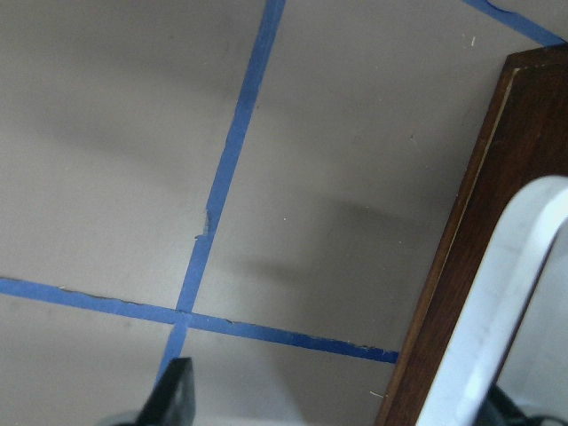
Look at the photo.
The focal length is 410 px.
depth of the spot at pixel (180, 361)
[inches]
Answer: about 5.5 inches
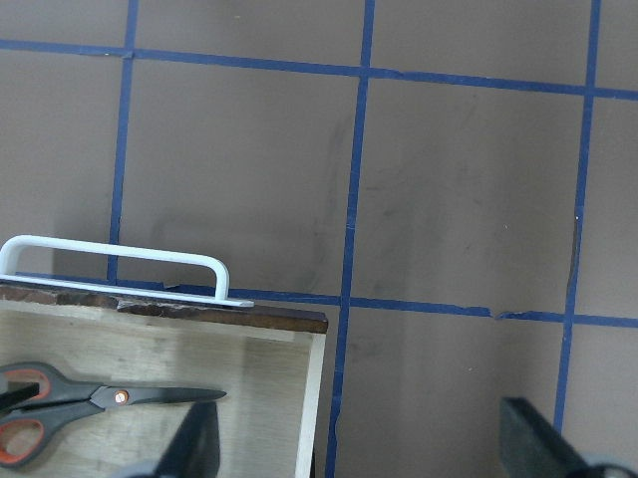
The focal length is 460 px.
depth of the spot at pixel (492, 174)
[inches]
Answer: about 19.1 inches
